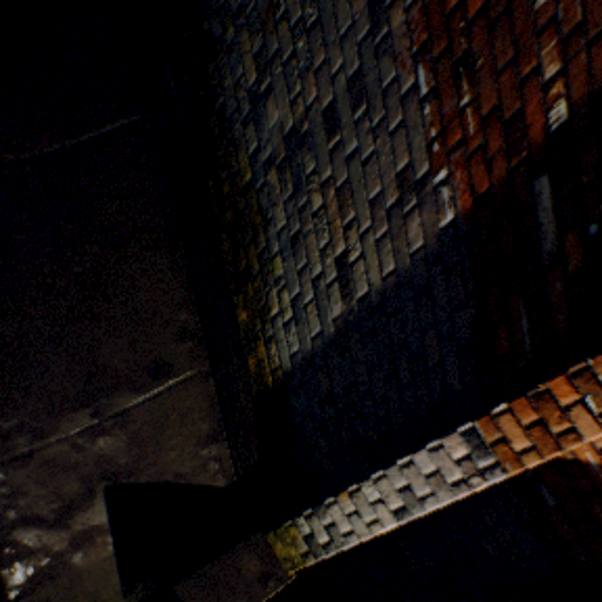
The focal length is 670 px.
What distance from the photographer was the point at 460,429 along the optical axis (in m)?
2.78

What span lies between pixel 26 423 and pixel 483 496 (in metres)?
2.26

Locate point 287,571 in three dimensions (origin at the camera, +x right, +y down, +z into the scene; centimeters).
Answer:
(-8, 154, 362)

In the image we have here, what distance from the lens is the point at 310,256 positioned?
3.41 meters

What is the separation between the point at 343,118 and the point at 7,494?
2.41 metres

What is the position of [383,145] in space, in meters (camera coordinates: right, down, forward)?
(0.35, -0.65, 3.04)

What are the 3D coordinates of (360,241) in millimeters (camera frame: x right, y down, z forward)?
(272, -257, 3208)

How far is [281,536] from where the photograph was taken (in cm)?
360

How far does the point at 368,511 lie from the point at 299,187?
1.62 m

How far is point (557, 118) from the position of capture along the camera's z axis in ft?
8.38

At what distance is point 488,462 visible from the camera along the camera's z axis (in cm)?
273

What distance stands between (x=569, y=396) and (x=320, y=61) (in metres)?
1.81

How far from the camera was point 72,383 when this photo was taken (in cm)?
346

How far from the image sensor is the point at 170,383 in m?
3.73

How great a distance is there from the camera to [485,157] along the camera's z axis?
2758 mm

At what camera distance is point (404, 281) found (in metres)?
3.09

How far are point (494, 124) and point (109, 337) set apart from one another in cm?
216
